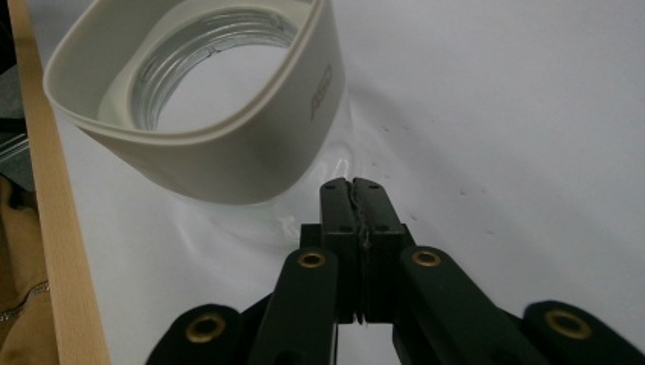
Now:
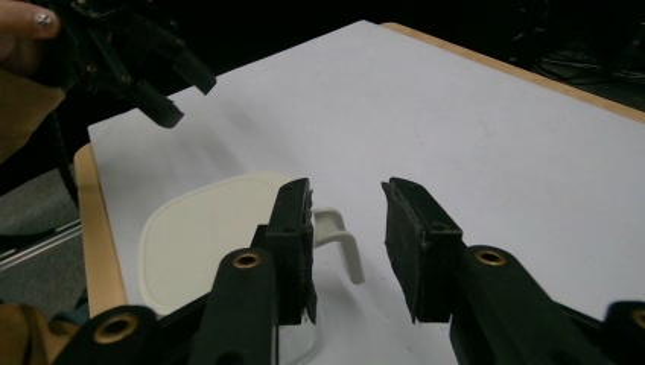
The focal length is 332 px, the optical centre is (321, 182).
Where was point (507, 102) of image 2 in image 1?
out of view
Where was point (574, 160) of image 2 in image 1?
out of view
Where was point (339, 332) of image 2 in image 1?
hidden
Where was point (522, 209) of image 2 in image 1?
[606, 32]
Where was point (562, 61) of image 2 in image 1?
out of view
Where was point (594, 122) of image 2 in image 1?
out of view
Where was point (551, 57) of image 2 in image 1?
out of view
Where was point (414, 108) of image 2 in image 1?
out of view
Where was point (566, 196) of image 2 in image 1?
out of view
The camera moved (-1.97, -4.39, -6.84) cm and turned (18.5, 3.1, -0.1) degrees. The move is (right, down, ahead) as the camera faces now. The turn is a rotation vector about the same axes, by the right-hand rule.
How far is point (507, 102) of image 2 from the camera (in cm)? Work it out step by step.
Match in image 1: out of view, so can't triangulate
Estimated depth ≈ 39.8 cm
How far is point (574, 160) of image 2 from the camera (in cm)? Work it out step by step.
Match in image 1: out of view, so can't triangulate
Estimated depth ≈ 32.1 cm
